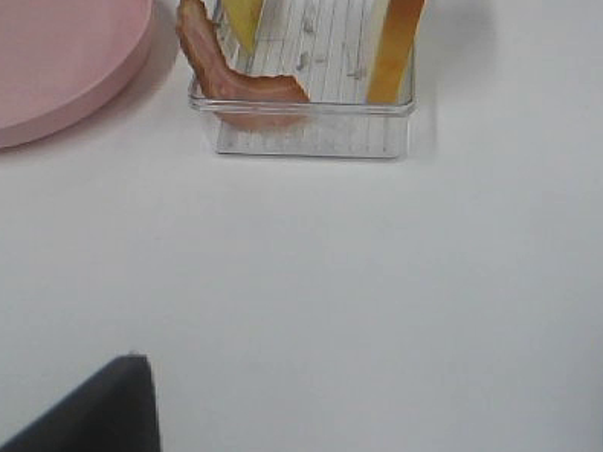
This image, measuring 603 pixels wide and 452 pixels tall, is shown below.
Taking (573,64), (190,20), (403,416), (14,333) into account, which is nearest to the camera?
(403,416)

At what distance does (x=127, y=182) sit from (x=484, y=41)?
0.858ft

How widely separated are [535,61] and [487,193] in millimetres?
126

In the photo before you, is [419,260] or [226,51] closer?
[419,260]

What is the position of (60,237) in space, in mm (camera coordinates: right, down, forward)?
(-135, 6, 449)

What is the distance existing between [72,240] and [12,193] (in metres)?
0.056

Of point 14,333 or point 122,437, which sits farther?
point 14,333

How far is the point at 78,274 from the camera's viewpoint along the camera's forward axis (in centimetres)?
43.1

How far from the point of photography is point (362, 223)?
1.432 ft

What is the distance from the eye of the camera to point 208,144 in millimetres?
487

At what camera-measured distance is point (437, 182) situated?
1.481 feet

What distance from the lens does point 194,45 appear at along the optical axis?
0.448 meters

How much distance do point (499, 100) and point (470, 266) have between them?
0.448 ft

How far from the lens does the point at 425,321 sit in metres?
0.392

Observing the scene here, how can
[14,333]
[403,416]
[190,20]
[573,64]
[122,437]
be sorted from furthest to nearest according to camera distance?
[573,64]
[190,20]
[14,333]
[403,416]
[122,437]

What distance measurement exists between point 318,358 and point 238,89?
167 millimetres

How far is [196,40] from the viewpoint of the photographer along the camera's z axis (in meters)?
0.447

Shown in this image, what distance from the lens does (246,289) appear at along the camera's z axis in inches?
16.35

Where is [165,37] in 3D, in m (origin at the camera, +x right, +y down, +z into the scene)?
(-0.097, -0.135, 0.555)

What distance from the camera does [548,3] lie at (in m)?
0.548

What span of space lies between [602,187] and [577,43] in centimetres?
13.4

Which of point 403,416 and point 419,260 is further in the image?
point 419,260

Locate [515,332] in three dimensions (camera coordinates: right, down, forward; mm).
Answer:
(109, 54, 384)
